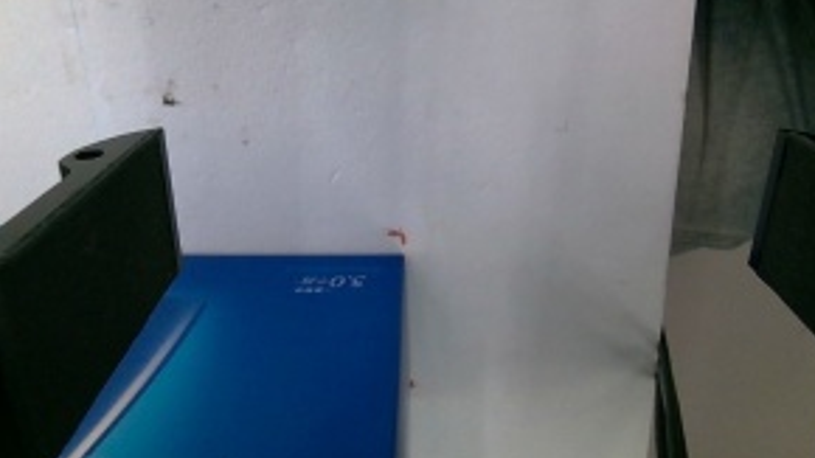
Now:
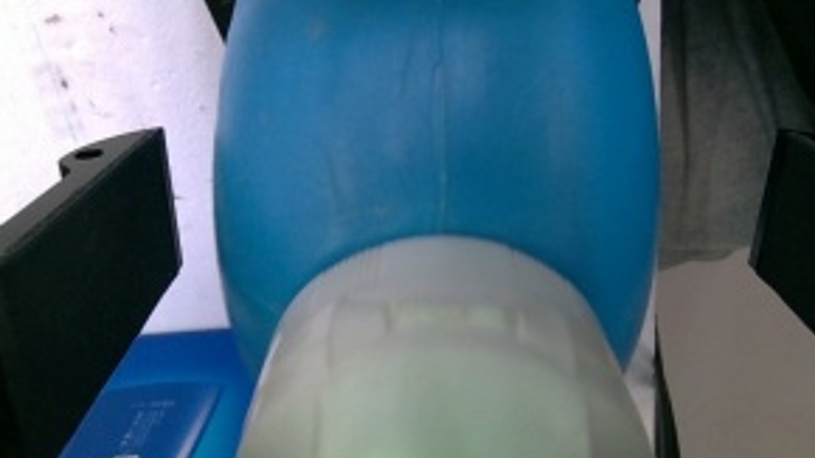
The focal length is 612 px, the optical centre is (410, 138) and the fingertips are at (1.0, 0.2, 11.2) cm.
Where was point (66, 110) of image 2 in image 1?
out of view
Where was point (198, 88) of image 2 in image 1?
out of view
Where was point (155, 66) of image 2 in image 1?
out of view
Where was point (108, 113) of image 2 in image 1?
[115, 2]
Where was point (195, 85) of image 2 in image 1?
out of view
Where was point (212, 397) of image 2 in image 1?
[195, 310]
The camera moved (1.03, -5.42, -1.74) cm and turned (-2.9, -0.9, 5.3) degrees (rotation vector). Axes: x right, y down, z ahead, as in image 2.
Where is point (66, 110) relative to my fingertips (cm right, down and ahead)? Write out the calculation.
In image 1: out of view, so can't triangulate
Depth ≈ 30.8 cm
Right of the camera ≈ -17.5 cm
Down from the camera ≈ -1.4 cm
Offset = (right, down, depth) − fingertips = (-17.5, -1.4, 30.8) − (1.0, 0.2, 11.2) = (-18.5, -1.6, 19.6) cm
Between the fingers? no
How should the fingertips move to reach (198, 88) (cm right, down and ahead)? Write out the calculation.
In image 1: out of view, so can't triangulate
Depth ≈ 30.4 cm
Right of the camera = (x − centre x) × depth / focal length = (198 − 410) × 30.4 / 612 = -10.5 cm
Down from the camera = (y − centre y) × depth / focal length = (88 − 138) × 30.4 / 612 = -2.5 cm
Offset = (right, down, depth) − fingertips = (-10.5, -2.5, 30.4) − (1.0, 0.2, 11.2) = (-11.5, -2.7, 19.2) cm
Between the fingers? no
